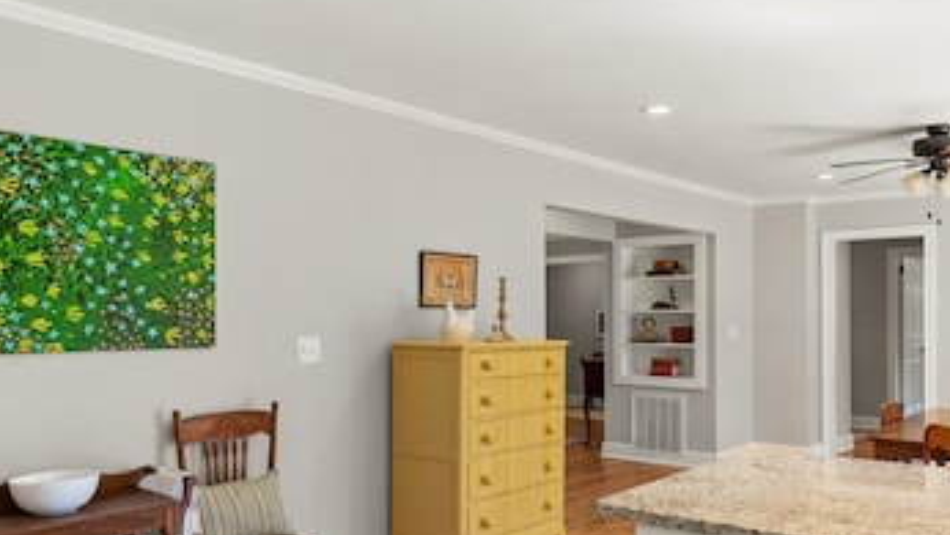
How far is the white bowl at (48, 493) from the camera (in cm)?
259.8
